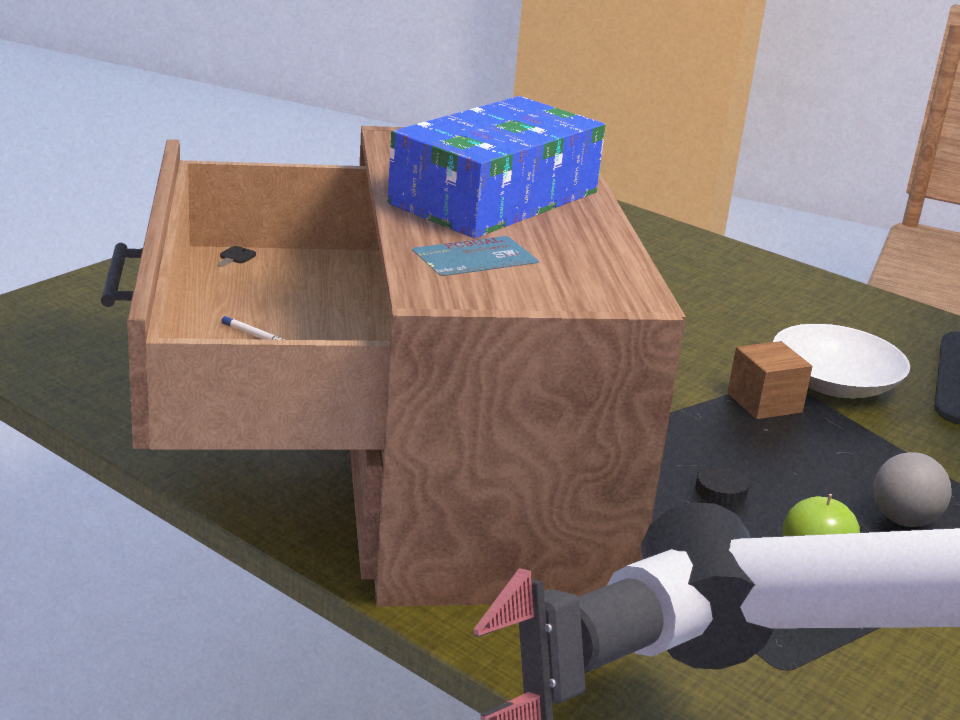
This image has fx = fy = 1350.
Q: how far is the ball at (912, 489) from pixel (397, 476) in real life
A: about 0.48 m
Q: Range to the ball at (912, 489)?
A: about 1.18 m
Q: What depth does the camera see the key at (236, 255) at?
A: about 1.29 m
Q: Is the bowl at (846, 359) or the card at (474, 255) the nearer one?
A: the card
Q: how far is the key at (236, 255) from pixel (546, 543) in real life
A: about 0.44 m
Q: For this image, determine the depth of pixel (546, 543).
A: about 1.05 m
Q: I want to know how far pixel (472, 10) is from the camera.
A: about 3.92 m
